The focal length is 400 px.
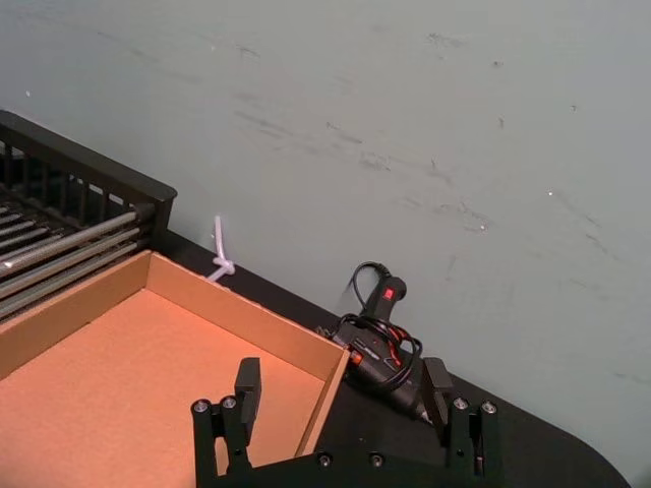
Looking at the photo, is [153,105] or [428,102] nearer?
[428,102]

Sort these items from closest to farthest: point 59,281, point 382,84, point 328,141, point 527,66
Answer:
point 59,281 < point 527,66 < point 382,84 < point 328,141

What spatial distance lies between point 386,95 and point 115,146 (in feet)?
1.078

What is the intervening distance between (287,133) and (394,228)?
0.142m

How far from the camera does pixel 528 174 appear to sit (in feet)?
1.119

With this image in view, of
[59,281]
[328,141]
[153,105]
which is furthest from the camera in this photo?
[153,105]

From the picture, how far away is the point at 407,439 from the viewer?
0.321 metres

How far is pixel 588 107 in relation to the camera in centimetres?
31.2

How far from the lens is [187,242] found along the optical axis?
0.468 metres

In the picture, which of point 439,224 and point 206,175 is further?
point 206,175

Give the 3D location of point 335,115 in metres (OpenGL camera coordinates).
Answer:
(0.007, 0.128, -0.379)

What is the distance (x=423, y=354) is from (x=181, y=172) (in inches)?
13.28

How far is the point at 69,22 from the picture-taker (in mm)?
444

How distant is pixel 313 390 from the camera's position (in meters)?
0.332

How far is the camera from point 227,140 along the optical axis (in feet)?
1.392

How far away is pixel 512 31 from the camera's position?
1.027ft

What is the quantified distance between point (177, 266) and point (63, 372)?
11.8 cm

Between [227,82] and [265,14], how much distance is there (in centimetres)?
7.5

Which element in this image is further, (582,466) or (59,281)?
(582,466)

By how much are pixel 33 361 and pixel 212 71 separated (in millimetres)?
303

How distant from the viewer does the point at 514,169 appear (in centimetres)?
34.3

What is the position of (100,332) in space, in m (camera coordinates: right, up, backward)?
(-0.177, -0.065, -0.309)

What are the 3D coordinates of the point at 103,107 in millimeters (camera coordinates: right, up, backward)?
(-263, 167, -464)
